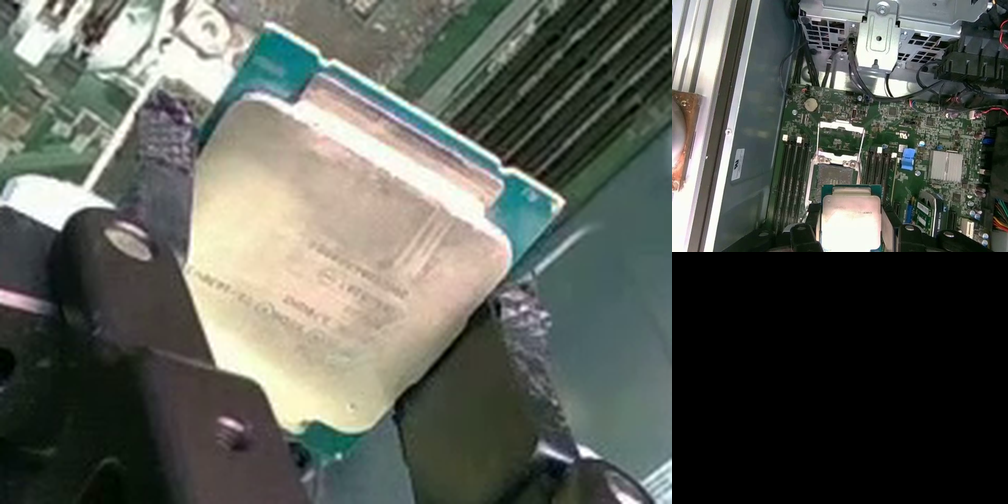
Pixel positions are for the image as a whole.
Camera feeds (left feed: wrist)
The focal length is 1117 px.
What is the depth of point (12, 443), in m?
0.110
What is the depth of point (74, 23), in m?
0.286
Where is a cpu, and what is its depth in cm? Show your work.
Pixel: (337, 250)
Edges: (195, 165), (456, 338)
Size in pixels = sqrt((456 - 195)^2 + (338 - 165)^2) = 313 px
Physical size ≈ 4.3 cm
Distance from the camera = focal length * physical size / size in pixels = 1117 * 4.3 / 313 = 15.3 cm
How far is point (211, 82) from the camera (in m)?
0.287
